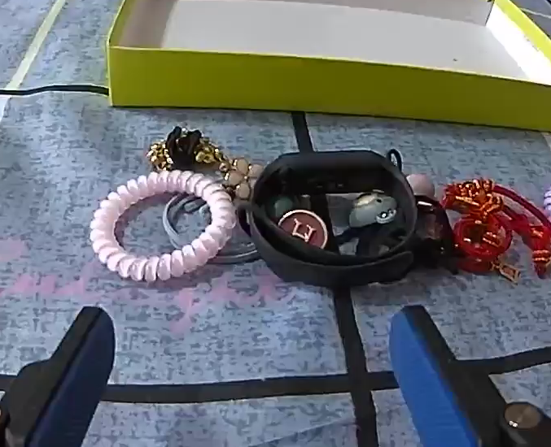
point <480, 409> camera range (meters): 0.08
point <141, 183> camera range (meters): 0.20
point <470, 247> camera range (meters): 0.19
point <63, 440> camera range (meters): 0.08
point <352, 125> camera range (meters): 0.25
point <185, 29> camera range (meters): 0.30
